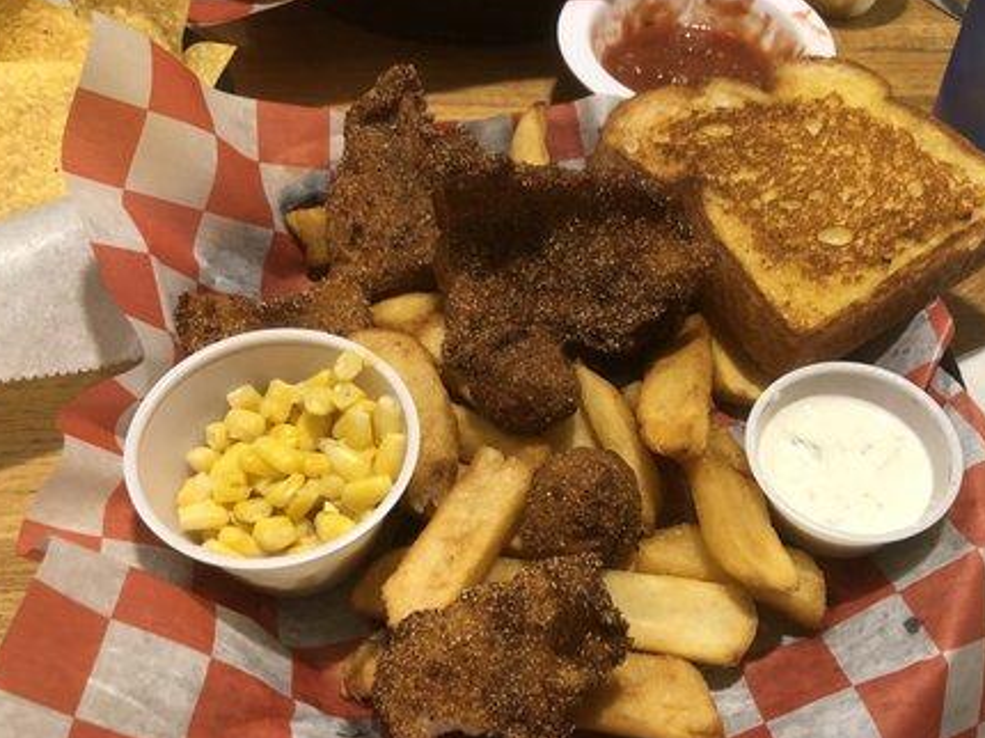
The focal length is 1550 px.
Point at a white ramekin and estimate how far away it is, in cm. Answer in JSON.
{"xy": [207, 404], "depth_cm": 40.1}
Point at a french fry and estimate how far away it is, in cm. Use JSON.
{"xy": [672, 613], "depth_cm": 38.3}
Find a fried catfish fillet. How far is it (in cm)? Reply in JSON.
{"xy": [553, 278], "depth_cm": 41.1}
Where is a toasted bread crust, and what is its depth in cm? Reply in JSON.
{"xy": [892, 289], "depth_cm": 43.6}
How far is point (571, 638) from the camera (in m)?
0.360
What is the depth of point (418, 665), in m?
0.358
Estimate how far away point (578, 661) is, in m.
0.360
